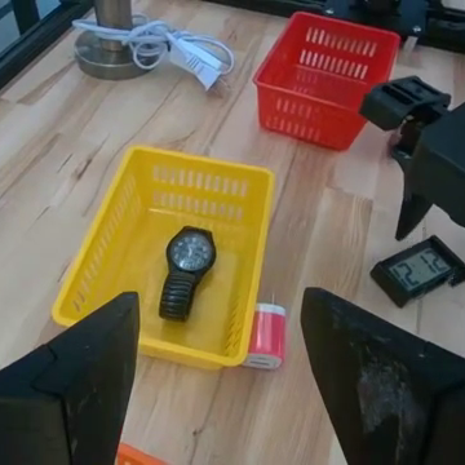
To move the yellow bin seen at (110, 252) closer to the middle of the picture, which way would it have to go, left or right? Answer: right
Compared with the spot now at the image centre, does the yellow bin seen at (110, 252) slip out of the picture earlier or later when the camera turns left? Answer: later
